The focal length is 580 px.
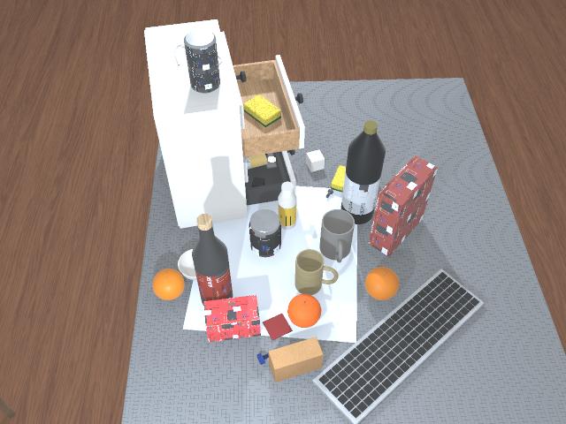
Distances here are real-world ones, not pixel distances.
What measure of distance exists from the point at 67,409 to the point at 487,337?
60.58 inches

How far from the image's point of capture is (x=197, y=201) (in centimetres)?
146.0

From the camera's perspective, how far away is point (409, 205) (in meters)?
1.362

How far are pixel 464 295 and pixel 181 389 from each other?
68.5cm

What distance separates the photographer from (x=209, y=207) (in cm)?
148.4

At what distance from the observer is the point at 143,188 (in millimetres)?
2794

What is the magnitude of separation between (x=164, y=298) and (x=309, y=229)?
413 mm

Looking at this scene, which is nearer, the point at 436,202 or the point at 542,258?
the point at 436,202

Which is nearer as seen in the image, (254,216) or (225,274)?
(225,274)

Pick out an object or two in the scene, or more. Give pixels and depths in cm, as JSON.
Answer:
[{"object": "mug", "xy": [333, 241], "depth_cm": 140.5}, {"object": "box", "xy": [295, 359], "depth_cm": 122.6}, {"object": "keyboard", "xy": [397, 346], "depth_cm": 130.0}]

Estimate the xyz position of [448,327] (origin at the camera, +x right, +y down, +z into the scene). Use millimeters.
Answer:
(377, 263, 1331)

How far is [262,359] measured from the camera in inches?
50.22

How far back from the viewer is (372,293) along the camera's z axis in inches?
53.50

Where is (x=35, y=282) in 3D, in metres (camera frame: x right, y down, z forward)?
(-1.041, 0.296, 2.463)

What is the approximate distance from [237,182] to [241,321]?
0.351 m

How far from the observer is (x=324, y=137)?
174.5 centimetres

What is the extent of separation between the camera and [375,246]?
1482 mm

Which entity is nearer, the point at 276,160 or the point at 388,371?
the point at 388,371
